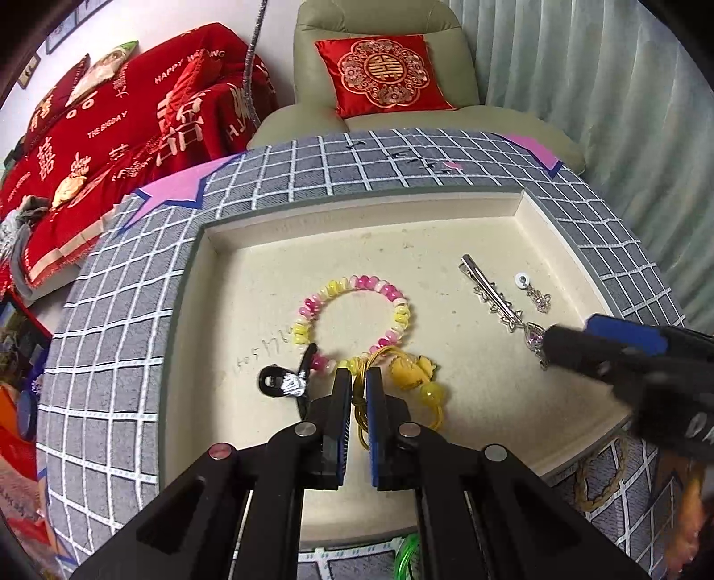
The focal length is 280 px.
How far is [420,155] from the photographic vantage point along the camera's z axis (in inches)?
12.15

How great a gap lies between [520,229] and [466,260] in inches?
3.73

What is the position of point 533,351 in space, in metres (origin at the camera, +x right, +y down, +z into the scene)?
(0.114, 0.030, 0.153)

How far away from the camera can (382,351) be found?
14.9cm

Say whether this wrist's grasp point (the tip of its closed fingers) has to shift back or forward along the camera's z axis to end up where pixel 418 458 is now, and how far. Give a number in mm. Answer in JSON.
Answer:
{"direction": "back", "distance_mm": 63}

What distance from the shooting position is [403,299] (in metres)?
0.168

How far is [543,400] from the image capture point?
13.4 cm

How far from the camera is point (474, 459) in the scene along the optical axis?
67mm

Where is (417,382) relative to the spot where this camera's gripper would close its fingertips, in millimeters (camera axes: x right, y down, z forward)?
(31, 6, 11)

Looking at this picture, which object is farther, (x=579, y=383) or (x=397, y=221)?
(x=397, y=221)

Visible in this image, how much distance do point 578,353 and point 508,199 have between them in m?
0.180

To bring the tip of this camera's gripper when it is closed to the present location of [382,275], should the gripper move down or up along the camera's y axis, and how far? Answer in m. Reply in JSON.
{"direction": "up", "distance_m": 0.055}

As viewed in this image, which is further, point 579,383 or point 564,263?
point 564,263

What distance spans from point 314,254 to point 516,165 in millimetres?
329

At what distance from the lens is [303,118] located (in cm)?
57.5

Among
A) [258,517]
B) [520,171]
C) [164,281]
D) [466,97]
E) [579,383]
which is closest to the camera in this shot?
[258,517]

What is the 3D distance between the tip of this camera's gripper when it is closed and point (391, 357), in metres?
0.027

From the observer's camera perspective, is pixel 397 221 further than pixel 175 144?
No

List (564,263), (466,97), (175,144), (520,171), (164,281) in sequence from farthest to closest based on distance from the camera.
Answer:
(466,97) > (175,144) > (520,171) > (164,281) > (564,263)

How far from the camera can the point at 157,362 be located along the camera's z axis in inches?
6.19

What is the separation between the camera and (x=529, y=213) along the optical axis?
21.1cm

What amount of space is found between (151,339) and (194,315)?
2.20 inches

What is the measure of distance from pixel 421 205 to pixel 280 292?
0.131 meters

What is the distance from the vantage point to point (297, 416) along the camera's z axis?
0.138 metres

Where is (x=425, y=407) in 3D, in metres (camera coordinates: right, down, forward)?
(0.035, 0.054, 0.137)

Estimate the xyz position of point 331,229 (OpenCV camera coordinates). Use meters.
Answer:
(-0.023, -0.062, 0.217)

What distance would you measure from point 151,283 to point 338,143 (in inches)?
11.64
